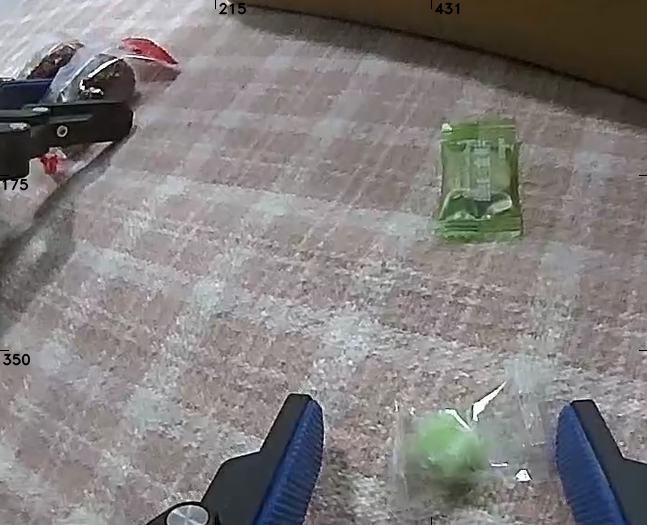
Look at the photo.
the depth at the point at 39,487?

14.7 centimeters

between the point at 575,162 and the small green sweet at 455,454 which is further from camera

the point at 575,162

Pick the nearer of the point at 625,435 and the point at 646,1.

the point at 625,435

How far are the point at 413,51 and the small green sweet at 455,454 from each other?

16.9 centimeters

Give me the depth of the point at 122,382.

16.1 centimeters

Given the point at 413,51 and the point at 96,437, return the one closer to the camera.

the point at 96,437

